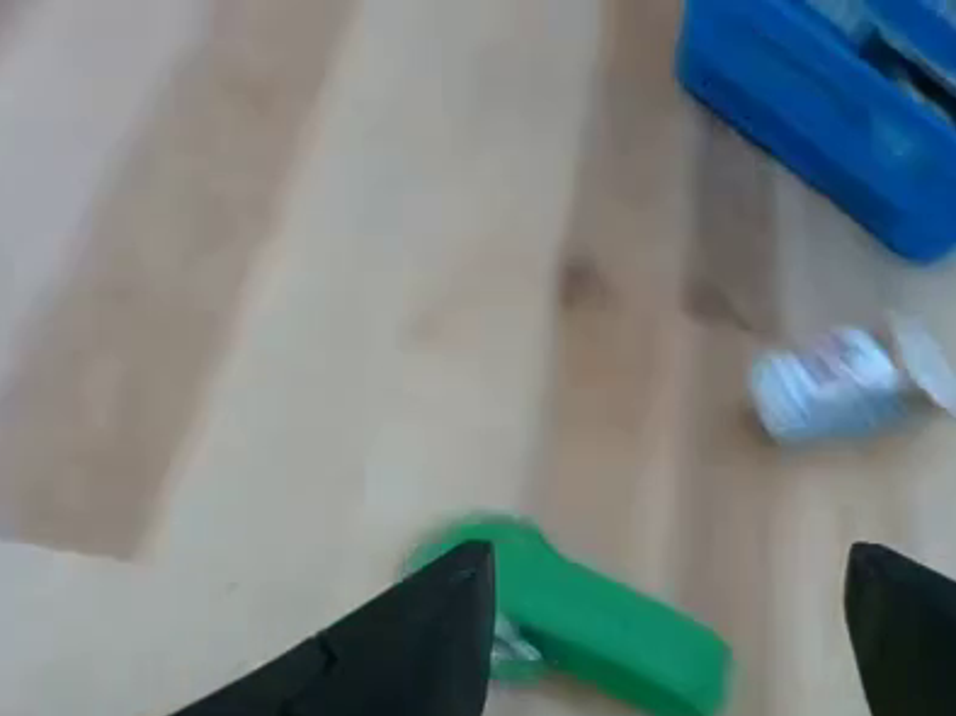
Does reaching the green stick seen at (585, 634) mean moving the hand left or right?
I'd say left.
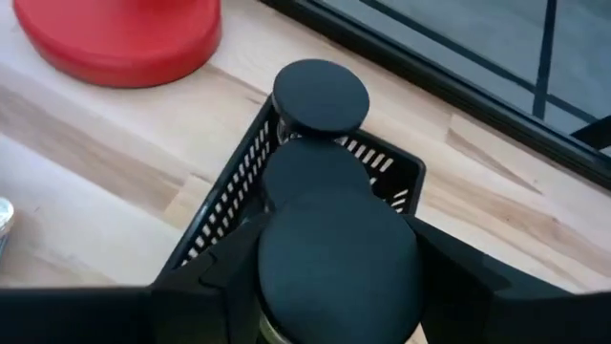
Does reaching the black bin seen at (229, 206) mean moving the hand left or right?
I'd say left.
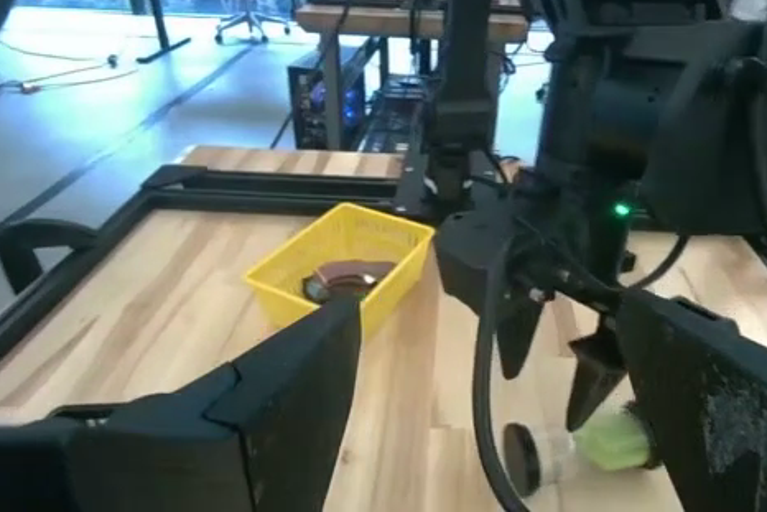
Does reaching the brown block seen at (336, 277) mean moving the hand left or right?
I'd say left.
